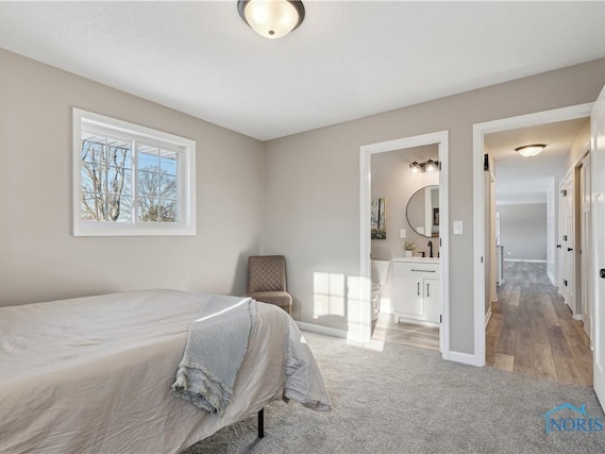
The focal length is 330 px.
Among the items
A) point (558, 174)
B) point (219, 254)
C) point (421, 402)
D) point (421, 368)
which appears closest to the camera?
point (421, 402)

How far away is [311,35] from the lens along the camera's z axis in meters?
2.09

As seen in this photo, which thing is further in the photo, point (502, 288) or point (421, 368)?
point (502, 288)

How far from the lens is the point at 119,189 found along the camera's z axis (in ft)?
10.1

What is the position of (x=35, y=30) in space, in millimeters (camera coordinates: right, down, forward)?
(-1659, -1227, 2123)

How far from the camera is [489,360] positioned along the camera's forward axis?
285cm

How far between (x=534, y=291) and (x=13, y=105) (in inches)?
310

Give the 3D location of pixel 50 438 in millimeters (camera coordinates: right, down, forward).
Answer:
(-765, 644, 1034)

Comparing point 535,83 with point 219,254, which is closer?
point 535,83

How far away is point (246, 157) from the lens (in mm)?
4200

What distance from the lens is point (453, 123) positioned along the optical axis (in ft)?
9.67

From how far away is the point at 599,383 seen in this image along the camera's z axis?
206cm

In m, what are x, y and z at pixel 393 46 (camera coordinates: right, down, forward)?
(0.62, -1.23, 2.19)

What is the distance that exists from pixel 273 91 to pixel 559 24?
6.86ft

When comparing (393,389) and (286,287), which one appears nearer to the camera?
(393,389)

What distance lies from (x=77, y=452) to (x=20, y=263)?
6.09 ft

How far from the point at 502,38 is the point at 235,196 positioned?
301 centimetres

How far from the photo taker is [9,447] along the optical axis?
96 cm

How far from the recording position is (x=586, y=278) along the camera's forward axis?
12.2ft

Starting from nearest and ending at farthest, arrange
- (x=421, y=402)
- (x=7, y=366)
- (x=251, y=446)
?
(x=7, y=366) < (x=251, y=446) < (x=421, y=402)

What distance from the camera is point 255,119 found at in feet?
11.9

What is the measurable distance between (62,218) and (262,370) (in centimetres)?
200

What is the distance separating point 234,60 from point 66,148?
4.82 ft
